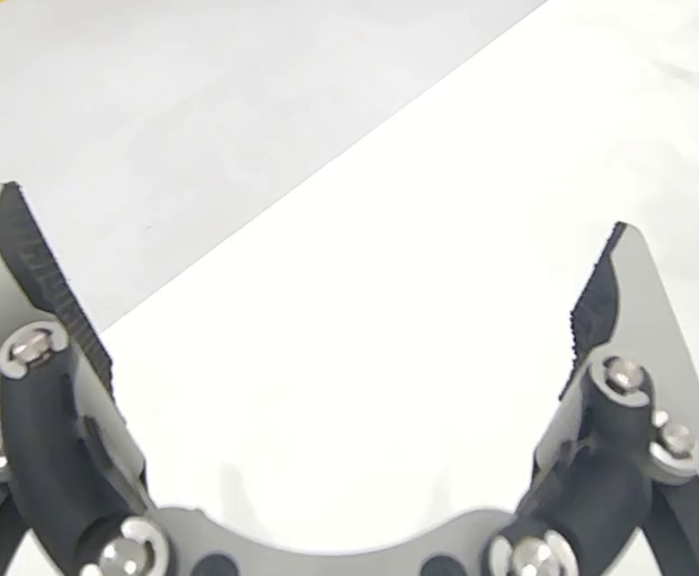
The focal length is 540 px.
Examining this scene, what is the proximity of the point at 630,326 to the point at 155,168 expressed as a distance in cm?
124.4

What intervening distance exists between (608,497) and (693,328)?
1.301 ft

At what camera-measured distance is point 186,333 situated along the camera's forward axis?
355 millimetres

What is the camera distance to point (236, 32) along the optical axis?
1.47m

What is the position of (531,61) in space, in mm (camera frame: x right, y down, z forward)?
(190, -234, 534)

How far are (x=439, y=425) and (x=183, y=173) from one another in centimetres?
102.3

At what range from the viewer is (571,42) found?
0.56m

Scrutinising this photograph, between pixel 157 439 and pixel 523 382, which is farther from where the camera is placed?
pixel 523 382

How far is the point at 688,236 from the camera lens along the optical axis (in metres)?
0.45

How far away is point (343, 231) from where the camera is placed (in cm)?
40.9

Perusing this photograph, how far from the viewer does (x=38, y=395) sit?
0.266 ft

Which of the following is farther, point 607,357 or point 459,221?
point 459,221

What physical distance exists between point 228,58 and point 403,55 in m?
0.50

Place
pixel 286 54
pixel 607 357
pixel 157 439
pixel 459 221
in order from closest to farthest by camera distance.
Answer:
pixel 607 357 → pixel 157 439 → pixel 459 221 → pixel 286 54

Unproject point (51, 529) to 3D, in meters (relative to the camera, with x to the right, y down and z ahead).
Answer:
(-0.038, 0.030, 0.071)

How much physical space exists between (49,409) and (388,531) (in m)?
0.27

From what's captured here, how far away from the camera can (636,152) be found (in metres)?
0.49

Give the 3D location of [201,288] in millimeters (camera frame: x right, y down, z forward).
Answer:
(-101, 0, 370)

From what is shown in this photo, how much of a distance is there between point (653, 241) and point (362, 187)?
24.1 cm

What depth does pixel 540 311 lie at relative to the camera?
39.7cm

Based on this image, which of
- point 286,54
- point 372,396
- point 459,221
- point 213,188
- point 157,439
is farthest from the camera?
point 286,54

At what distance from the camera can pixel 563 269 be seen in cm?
41.7
